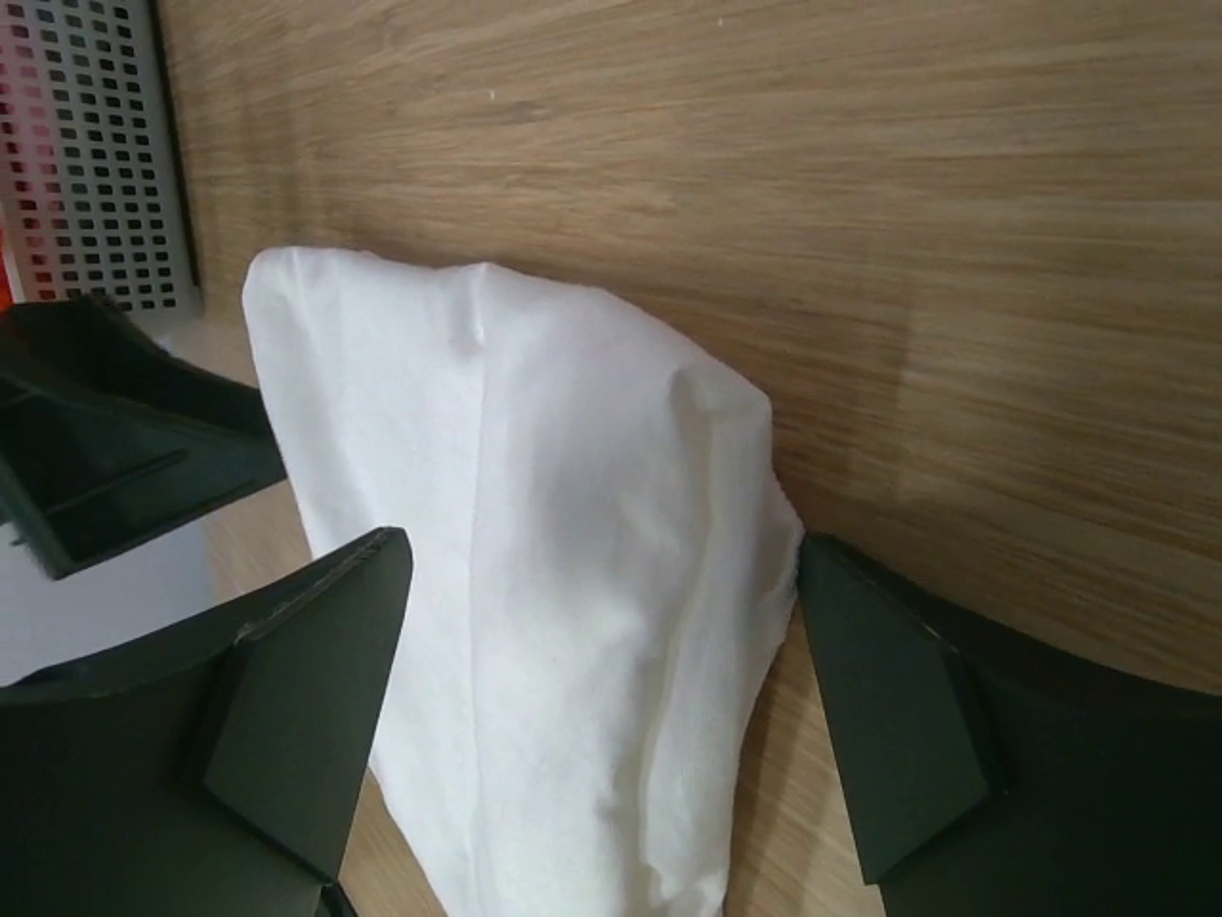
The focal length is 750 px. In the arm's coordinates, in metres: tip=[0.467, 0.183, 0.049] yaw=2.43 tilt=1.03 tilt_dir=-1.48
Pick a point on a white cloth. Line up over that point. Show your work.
White cloth: at (569, 463)
Going straight down, the gripper lands at: (599, 547)
Offset right in the image ≈ -0.009 m
Offset up in the image ≈ 0.016 m
Image right, in the arm's axes = (cos(yaw), sin(yaw)) = (cos(2.43), sin(2.43)) = (-0.757, 0.653)
Image up, in the arm's axes = (-sin(yaw), cos(yaw)) = (-0.653, -0.757)
Move = offset right · image right + offset up · image up = -0.009 · (-0.757, 0.653) + 0.016 · (-0.653, -0.757) = (-0.004, -0.018) m
Goal = tip + move = (0.467, 0.183) + (-0.004, -0.018) = (0.463, 0.165) m
Length of the move = √((-0.004)² + (-0.018)²) = 0.018 m
Lined up before the move (within 0.02 m)? 0.018 < 0.02, so yes
